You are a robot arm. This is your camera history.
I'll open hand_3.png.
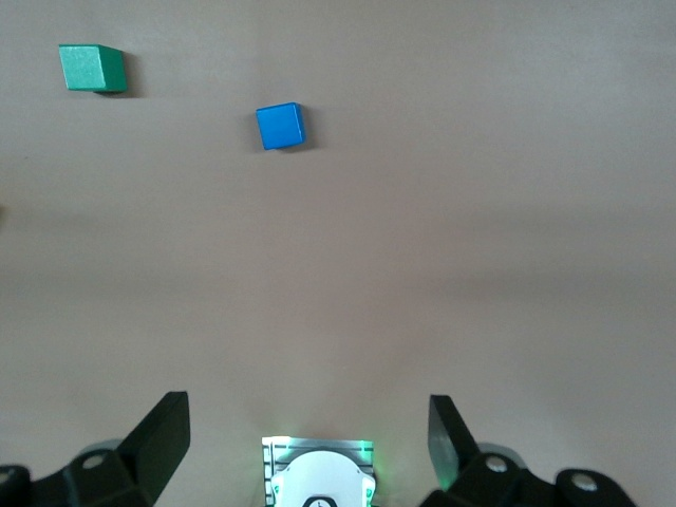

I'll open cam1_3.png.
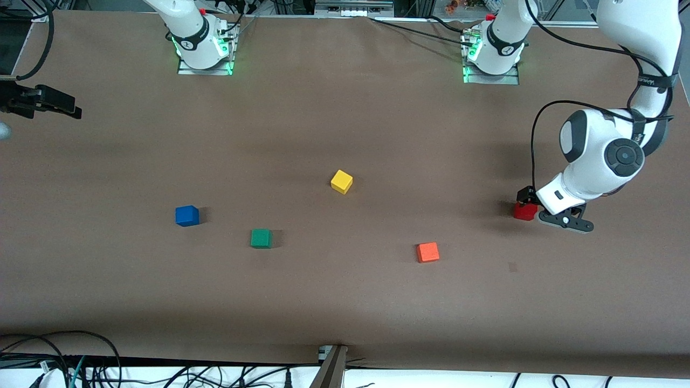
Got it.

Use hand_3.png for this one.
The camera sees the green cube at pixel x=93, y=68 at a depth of 481 mm.
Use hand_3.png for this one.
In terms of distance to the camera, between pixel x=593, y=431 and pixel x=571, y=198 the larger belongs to pixel x=593, y=431.
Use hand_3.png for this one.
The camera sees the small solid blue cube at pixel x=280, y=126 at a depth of 500 mm.
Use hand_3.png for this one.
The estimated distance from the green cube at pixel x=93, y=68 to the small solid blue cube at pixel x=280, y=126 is 230 mm.
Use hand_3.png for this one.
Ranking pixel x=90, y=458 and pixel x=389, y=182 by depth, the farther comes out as pixel x=389, y=182.
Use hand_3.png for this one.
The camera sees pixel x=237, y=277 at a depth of 615 mm.
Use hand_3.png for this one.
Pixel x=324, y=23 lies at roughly 504 mm from the camera.
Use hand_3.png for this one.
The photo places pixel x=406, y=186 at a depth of 564 mm.
